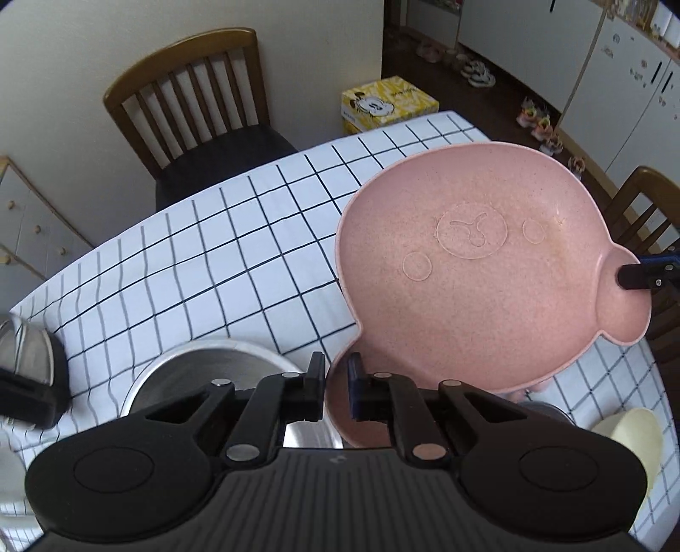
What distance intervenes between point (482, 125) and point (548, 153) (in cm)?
41.2

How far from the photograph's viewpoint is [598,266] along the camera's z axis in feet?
0.54

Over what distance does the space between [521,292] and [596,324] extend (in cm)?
5.9

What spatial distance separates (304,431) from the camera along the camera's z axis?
0.796ft

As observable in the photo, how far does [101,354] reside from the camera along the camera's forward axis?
276mm

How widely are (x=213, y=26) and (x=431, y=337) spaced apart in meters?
0.91

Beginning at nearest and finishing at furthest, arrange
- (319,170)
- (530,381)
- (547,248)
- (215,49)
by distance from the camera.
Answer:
1. (530,381)
2. (547,248)
3. (319,170)
4. (215,49)

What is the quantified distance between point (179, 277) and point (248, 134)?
729mm

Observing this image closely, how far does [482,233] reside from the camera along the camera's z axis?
19.3 centimetres

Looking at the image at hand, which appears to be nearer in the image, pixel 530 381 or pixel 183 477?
pixel 183 477

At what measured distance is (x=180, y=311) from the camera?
0.30m

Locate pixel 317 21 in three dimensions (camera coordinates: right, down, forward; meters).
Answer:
(-0.058, -0.781, 0.713)

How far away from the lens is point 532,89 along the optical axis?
1437mm

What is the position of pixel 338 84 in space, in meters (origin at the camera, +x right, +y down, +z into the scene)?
(0.005, -0.699, 0.967)

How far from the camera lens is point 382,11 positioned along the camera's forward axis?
29.52 inches

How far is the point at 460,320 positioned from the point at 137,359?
29.9 cm

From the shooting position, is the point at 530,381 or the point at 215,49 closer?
the point at 530,381

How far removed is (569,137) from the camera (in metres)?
1.36

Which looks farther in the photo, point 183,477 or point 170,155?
point 170,155

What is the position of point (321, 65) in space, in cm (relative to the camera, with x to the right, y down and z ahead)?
(-5.0, -71.3, 86.6)

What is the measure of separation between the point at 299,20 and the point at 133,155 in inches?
25.71

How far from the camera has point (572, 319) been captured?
0.16 m

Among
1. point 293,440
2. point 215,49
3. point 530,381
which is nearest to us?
point 530,381
